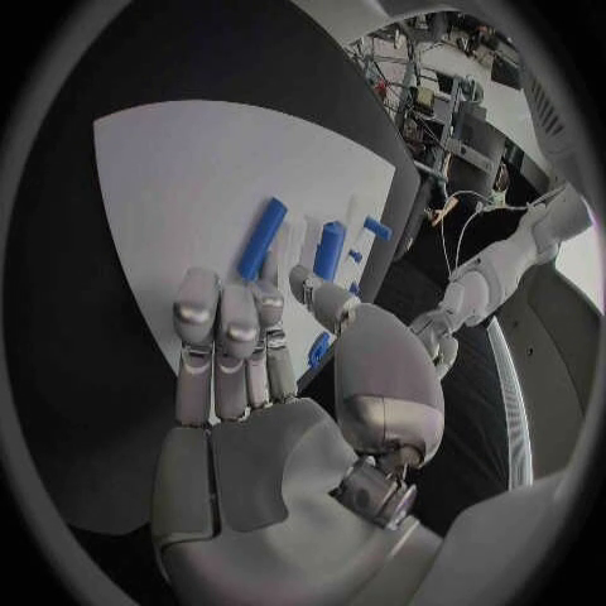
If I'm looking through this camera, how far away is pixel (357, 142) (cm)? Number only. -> 15.5
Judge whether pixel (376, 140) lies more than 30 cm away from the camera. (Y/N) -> N
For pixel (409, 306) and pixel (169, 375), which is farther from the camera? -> pixel (409, 306)
